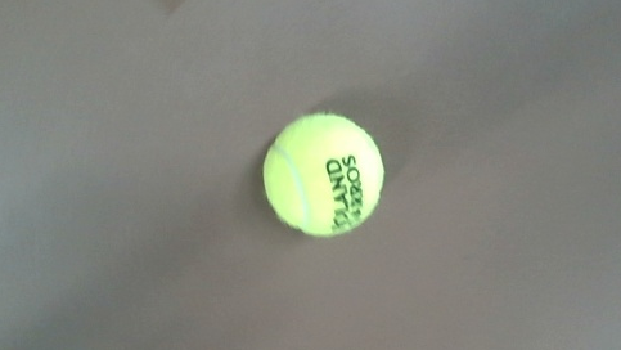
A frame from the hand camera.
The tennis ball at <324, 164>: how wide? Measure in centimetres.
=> The tennis ball at <324, 164>: about 6.6 cm.
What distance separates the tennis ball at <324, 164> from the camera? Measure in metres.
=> Roughly 0.259 m.
